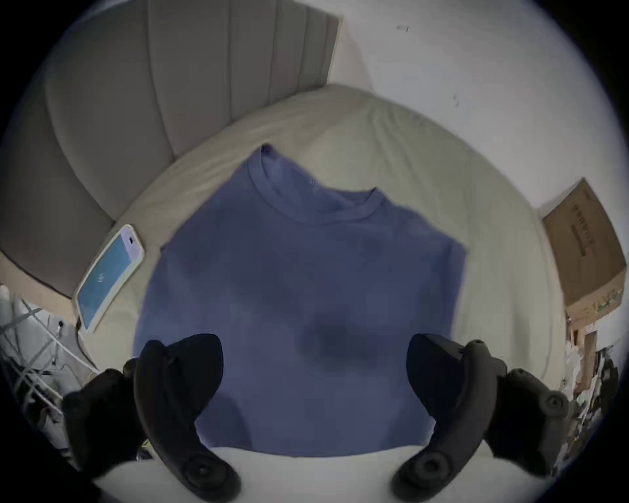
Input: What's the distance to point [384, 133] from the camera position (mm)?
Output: 335 millimetres
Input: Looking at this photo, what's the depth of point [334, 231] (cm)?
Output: 19.8 centimetres
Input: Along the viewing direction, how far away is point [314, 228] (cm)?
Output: 19.5 centimetres
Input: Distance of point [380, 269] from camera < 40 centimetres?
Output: yes
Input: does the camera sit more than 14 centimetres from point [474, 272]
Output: yes
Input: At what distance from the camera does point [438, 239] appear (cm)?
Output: 21.5 centimetres
